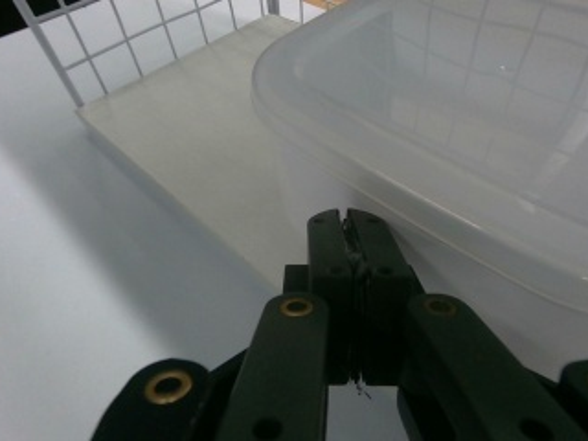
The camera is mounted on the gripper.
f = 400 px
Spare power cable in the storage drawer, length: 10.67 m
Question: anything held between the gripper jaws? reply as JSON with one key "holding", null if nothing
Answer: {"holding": null}

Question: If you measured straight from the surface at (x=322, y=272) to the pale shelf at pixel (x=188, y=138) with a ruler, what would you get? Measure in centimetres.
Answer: 15.0

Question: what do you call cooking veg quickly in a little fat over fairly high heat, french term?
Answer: Sautéing

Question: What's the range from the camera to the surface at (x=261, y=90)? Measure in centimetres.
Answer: 10.0

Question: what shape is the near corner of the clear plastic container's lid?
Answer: Rounded

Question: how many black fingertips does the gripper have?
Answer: Two

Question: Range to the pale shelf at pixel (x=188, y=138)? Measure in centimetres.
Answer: 20.5

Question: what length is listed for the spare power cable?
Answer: The spare power cable is listed as 10.67 m long.

